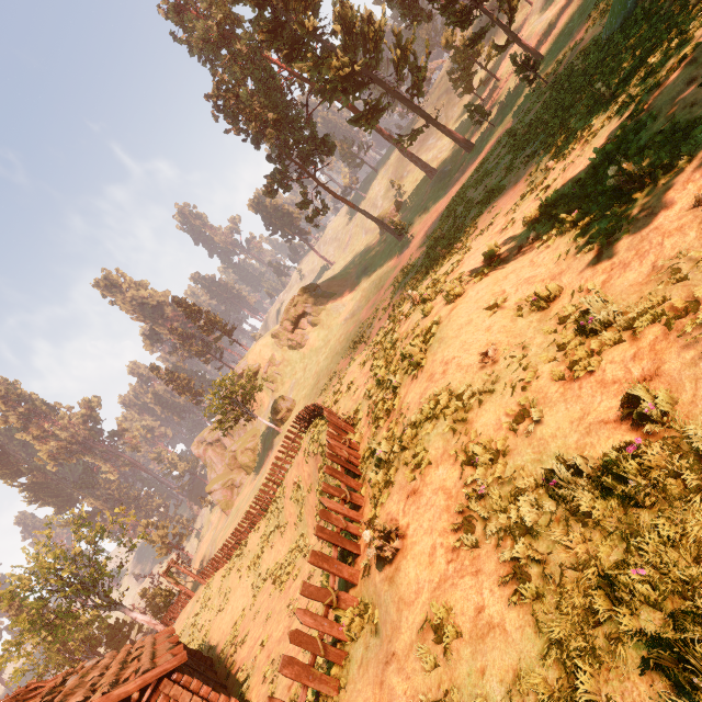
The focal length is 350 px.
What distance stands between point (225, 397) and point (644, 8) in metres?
43.7

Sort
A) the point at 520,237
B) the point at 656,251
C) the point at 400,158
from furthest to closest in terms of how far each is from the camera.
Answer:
1. the point at 400,158
2. the point at 520,237
3. the point at 656,251

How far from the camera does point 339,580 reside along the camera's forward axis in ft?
30.5

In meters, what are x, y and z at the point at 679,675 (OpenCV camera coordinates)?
(2.59, 2.56, 2.77)

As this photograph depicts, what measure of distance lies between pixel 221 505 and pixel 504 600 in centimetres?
5755

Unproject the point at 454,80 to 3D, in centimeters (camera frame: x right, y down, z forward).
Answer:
(1384, -3611, 4688)

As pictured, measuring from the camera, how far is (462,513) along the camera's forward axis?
19.2ft

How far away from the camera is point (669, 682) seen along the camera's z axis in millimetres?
2922

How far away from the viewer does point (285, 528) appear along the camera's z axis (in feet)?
72.4

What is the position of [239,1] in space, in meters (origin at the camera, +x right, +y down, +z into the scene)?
(-12.00, -37.67, 37.84)

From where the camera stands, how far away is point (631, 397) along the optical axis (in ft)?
15.1

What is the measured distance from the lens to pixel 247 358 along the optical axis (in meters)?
61.9

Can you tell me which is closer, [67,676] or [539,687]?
[539,687]

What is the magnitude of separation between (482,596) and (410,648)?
1567mm

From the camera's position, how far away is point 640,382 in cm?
478

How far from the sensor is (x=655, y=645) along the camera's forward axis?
10.4 feet

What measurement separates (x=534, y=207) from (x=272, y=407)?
1516 inches

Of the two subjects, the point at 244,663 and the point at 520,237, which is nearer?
the point at 520,237

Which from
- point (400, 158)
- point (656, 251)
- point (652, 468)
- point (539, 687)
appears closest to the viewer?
point (539, 687)

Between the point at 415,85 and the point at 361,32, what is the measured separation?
7.57 metres

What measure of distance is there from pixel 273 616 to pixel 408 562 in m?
14.4

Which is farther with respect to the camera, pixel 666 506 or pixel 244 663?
pixel 244 663

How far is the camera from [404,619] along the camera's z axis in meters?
5.68
